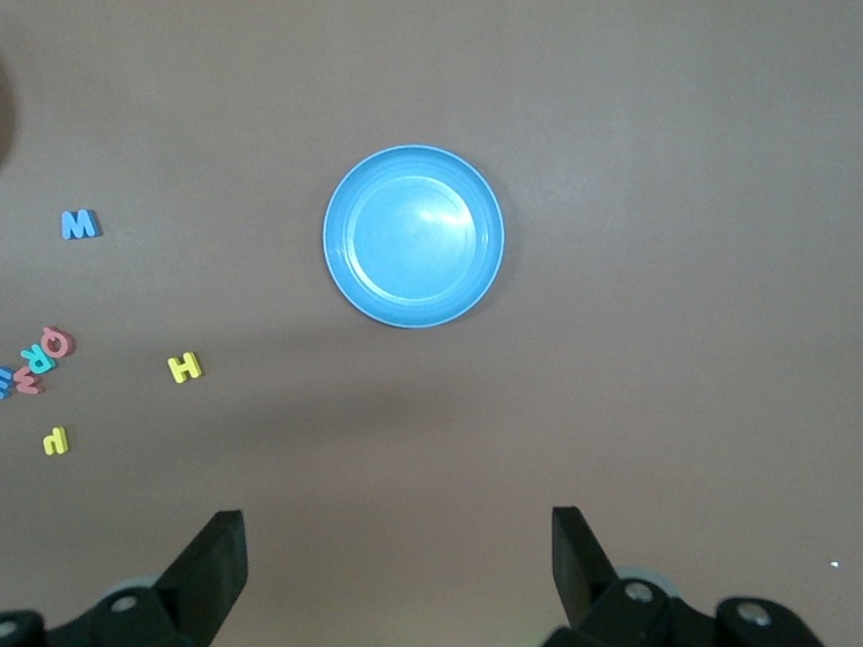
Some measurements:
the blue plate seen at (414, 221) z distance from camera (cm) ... 58.4
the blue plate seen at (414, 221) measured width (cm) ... 19.7
